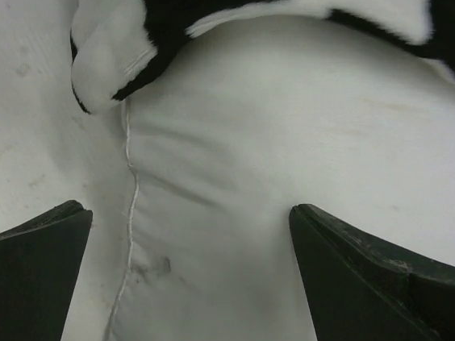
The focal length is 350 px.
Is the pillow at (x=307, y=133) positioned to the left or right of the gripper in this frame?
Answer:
right
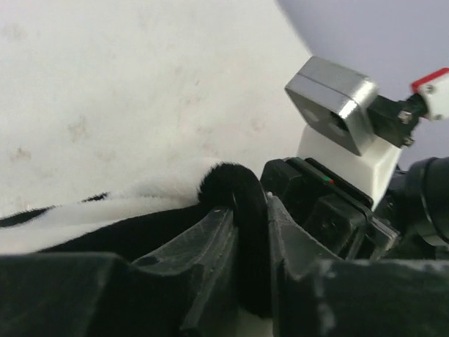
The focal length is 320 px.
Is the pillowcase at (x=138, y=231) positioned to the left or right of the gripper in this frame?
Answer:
left
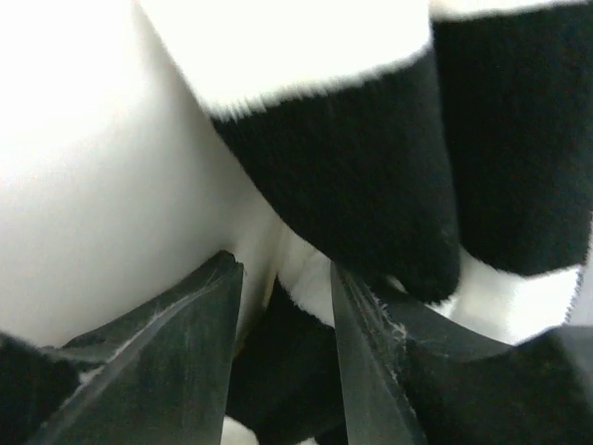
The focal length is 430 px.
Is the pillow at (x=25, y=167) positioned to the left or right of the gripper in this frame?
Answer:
left
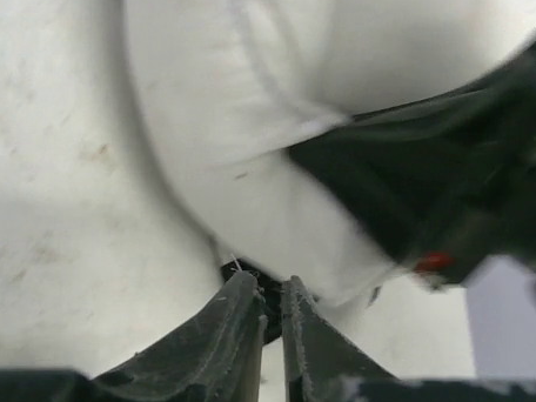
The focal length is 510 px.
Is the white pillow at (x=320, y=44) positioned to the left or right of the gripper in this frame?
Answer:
right
